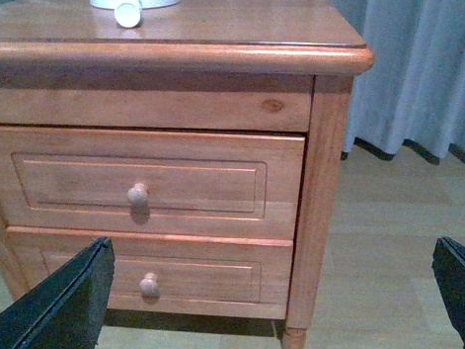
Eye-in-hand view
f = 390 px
What's the straight-line gap from fingertip to the round knob seen at 136,194?
A) 39.6cm
B) 80.1cm
=> A
